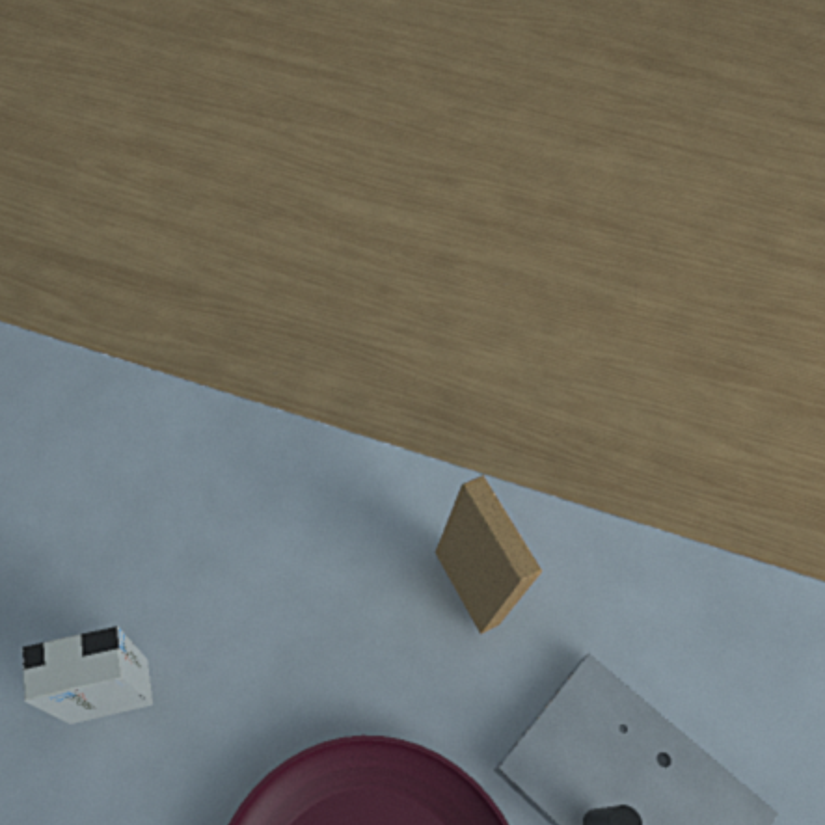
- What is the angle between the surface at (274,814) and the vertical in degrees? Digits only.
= 64
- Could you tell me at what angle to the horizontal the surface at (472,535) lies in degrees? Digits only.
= 90
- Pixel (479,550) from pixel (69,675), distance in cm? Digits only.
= 20
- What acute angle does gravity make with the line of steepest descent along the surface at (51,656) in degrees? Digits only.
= 90
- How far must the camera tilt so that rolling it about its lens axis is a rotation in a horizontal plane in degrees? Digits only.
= 31
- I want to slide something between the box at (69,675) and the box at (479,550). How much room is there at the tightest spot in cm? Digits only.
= 18
